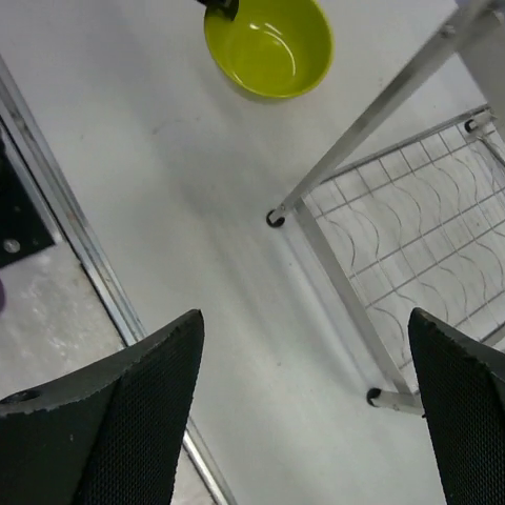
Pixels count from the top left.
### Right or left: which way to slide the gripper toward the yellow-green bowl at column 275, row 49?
Left.

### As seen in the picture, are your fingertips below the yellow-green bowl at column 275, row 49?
Yes.

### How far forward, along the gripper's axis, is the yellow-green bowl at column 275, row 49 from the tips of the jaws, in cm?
35.5cm.

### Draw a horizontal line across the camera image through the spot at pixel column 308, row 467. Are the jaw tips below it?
No.

